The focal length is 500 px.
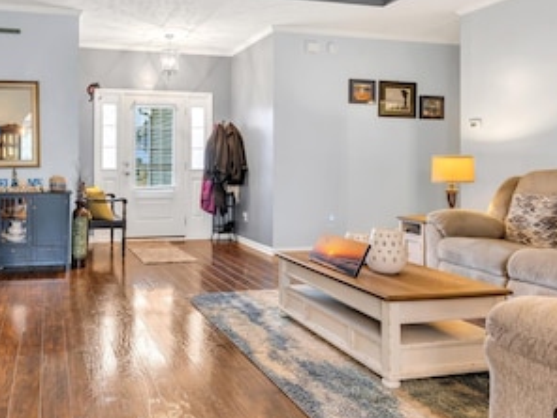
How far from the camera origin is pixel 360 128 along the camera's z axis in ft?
21.0

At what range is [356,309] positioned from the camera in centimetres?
303

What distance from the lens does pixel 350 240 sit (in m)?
3.22

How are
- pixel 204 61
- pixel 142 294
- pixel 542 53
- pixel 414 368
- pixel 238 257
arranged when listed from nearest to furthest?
pixel 414 368, pixel 142 294, pixel 542 53, pixel 238 257, pixel 204 61

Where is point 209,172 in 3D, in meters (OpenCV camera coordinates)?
(-0.95, -0.50, 6.58)

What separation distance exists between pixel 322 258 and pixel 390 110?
3.87 meters

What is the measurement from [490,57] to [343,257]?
11.0 ft

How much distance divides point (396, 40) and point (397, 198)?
77.5 inches

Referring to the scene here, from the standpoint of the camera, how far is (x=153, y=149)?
6.63 meters

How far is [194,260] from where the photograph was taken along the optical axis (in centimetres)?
544

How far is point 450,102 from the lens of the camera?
6966 millimetres

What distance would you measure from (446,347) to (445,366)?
9cm

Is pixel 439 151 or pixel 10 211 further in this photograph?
pixel 439 151

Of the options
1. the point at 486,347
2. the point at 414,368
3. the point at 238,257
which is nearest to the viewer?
the point at 486,347

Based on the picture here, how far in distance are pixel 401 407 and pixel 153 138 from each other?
5.06 m

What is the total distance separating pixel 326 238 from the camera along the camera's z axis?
3.35 m

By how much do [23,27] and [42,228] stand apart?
207cm

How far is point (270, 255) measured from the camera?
5.98m

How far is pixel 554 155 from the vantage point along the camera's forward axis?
4897 millimetres

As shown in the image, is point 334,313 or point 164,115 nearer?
point 334,313

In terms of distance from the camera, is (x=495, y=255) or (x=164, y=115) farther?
(x=164, y=115)

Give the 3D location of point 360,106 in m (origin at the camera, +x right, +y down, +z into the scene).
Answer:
(0.92, -1.28, 6.38)

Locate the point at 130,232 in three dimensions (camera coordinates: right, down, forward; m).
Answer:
(-2.07, 0.32, 6.68)
